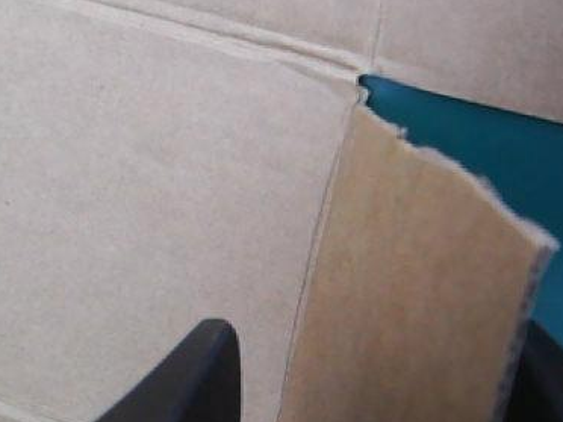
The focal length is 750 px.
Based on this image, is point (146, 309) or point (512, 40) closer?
point (512, 40)

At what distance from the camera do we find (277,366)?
0.594 feet

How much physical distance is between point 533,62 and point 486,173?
0.024m

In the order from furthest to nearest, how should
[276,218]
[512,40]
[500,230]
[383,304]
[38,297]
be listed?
1. [38,297]
2. [276,218]
3. [512,40]
4. [383,304]
5. [500,230]

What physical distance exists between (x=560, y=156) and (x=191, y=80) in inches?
3.14

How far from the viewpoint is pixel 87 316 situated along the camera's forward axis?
7.68 inches

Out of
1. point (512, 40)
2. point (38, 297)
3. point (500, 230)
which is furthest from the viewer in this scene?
point (38, 297)

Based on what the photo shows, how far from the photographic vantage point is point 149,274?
18.6cm

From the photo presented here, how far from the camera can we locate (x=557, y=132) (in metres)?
0.143

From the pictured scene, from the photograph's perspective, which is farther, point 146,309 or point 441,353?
point 146,309

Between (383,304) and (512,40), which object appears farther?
(512,40)

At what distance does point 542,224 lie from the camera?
150 millimetres

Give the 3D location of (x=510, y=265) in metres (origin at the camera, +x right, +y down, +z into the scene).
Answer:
(0.023, 0.005, 0.073)

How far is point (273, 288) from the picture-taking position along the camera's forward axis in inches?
6.89

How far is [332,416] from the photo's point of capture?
0.126 m

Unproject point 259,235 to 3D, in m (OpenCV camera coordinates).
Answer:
(-0.005, 0.005, 0.172)

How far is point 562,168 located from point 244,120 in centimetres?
6.8

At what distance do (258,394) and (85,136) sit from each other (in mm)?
74

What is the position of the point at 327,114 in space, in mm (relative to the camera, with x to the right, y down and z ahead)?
(10, -20, 157)

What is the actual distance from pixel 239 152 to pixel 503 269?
100 millimetres

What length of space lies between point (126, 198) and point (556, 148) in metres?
0.098

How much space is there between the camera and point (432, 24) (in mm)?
145

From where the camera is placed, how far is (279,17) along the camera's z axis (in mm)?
154
